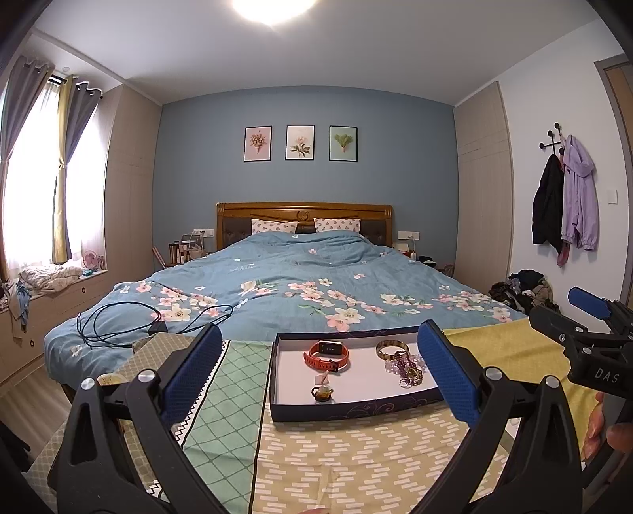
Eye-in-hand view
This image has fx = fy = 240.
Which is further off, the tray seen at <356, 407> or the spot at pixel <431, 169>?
The spot at pixel <431, 169>, by depth.
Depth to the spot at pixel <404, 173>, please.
2.41 meters.
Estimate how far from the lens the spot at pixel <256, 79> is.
It's roughly 2.05 meters from the lens.
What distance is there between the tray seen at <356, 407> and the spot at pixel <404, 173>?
2.57 meters
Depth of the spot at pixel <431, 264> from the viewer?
Approximately 2.39 meters.
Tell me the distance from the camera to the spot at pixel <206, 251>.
Roughly 2.44 meters.
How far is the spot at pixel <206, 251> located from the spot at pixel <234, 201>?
I'd say 0.62 meters.
